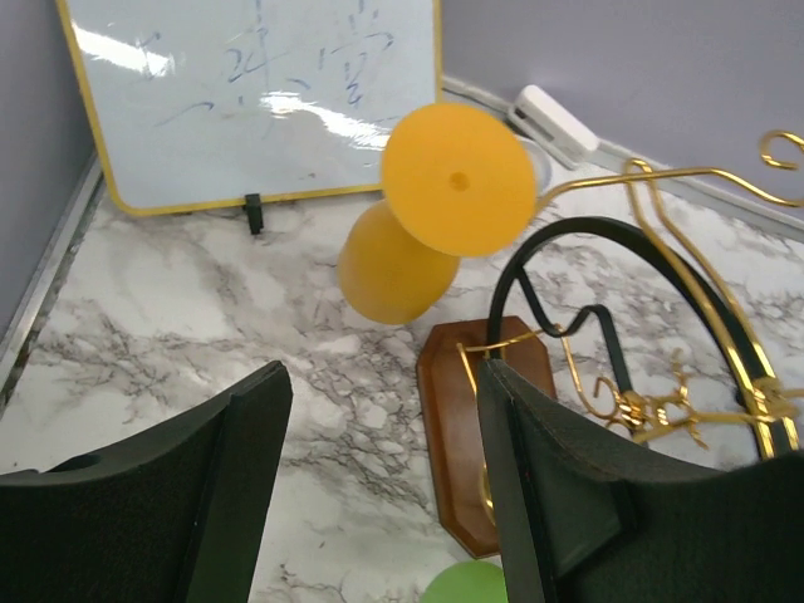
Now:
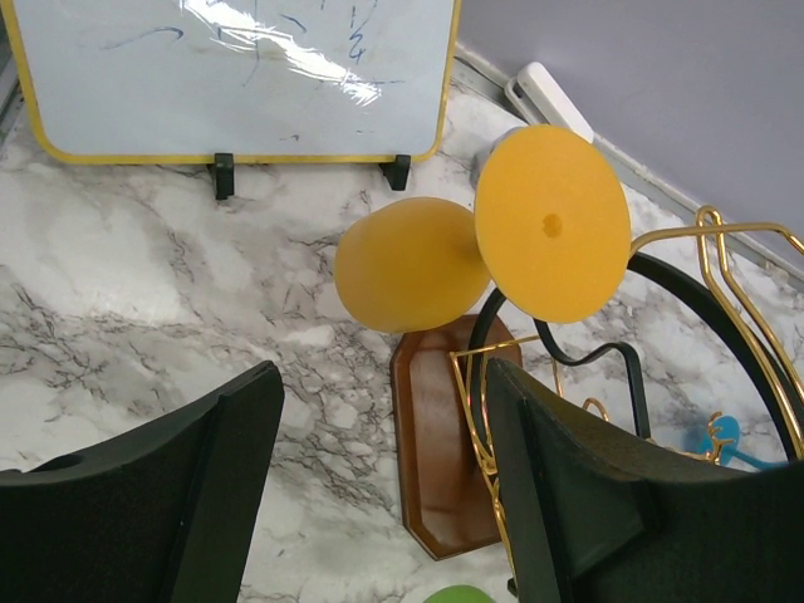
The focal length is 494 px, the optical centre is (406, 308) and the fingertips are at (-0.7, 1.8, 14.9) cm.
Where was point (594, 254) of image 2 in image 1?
[502, 200]
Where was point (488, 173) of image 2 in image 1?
[392, 146]
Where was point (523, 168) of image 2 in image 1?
[425, 138]
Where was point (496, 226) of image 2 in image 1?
[405, 189]
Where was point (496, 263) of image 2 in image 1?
[411, 219]
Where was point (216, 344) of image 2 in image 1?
[257, 355]
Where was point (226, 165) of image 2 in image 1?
[255, 203]
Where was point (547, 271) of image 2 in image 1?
[456, 218]
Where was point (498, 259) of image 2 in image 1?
[411, 216]
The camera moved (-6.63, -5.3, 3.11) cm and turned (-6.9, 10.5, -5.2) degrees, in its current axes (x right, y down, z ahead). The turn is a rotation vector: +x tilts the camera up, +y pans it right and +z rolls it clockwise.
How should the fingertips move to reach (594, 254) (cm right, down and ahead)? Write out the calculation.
In image 1: (502, 200)
Lens distortion: small
With the camera's turn undone = (502, 200) rotated by (6.9, -10.5, 5.2) degrees = (424, 144)
Shift in x = 424 - 594 = -170 px
Pixels from centre = 424 - 406 = 18 px
Depth = (focal length × move right - pixels from centre × move ahead) / shift = (494 × (-6.63) - 18 × 3.11) / (-170) = (-3275.22 - 55.98) / (-170) = -3331.2 / (-170) = 19.6 cm
Right of the camera = (x - centre x) × depth / focal length = (594 - 406) × 19.6 / 494 = 7.5 cm
Down from the camera = (y - centre y) × depth / focal length = (254 - 308) × 19.6 / 494 = -2.1 cm
From the fingertips = (right, down, depth) - fingertips = (7.5, -2.1, 19.6) - (-0.7, 1.8, 14.9) = (8.2, -3.9, 4.7) cm
Between the fingers? no
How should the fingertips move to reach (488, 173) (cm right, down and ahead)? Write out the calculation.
In image 1: (392, 146)
Lens distortion: small
With the camera's turn undone = (392, 146) rotated by (6.9, -10.5, 5.2) degrees = (316, 68)
Shift in x = 316 - 488 = -172 px
Pixels from centre = 316 - 406 = -90 px
Depth = (focal length × move right - pixels from centre × move ahead) / shift = (494 × (-6.63) - (-90) × 3.11) / (-172) = (-3275.22 - (-279.9)) / (-172) = -2995.32 / (-172) = 17.4 cm
Right of the camera = (x - centre x) × depth / focal length = (488 - 406) × 17.4 / 494 = 2.9 cm
Down from the camera = (y - centre y) × depth / focal length = (173 - 308) × 17.4 / 494 = -4.8 cm
From the fingertips = (right, down, depth) - fingertips = (2.9, -4.8, 17.4) - (-0.7, 1.8, 14.9) = (3.6, -6.6, 2.5) cm
Between the fingers? no
